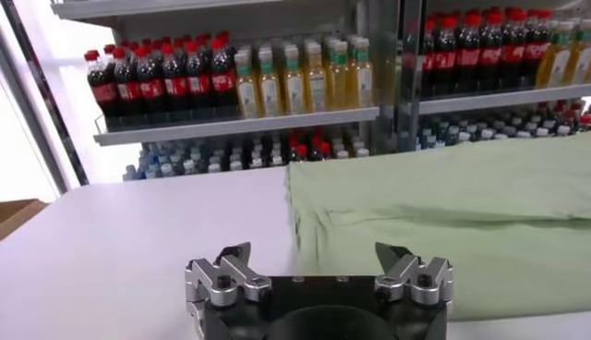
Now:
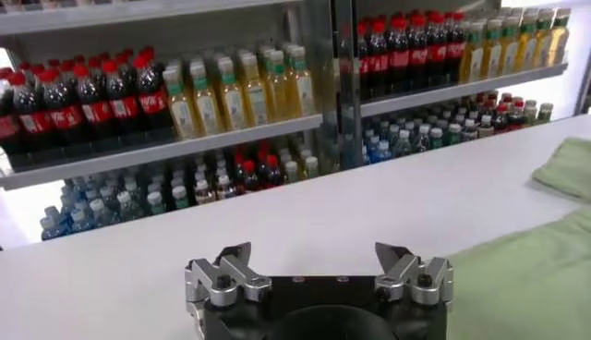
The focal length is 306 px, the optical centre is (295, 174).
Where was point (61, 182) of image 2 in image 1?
[139, 145]
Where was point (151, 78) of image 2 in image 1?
[224, 60]
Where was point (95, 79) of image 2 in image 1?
[177, 58]
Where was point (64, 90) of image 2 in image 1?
[152, 65]
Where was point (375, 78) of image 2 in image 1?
[439, 75]
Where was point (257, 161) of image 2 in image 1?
[310, 146]
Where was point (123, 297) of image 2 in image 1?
[186, 227]
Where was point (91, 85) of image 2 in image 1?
[174, 62]
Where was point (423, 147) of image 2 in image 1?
hidden
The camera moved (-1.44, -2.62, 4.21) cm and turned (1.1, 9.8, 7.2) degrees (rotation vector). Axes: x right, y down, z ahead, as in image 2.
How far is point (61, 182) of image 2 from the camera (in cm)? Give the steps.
In image 1: (139, 145)
Lens distortion: small
With the camera's turn undone = (139, 145) rotated by (-1.1, -9.8, -7.2) degrees = (64, 173)
Shift in y = 173 - 182 = -9 px, too small to triangulate
Estimated depth ~ 120.4 cm
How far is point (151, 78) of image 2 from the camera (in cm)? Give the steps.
In image 1: (224, 60)
Lens distortion: small
With the camera's turn undone = (224, 60) rotated by (-1.1, -9.8, -7.2) degrees = (152, 74)
Shift in y = 74 - 78 = -4 px, too small to triangulate
Estimated depth ~ 80.7 cm
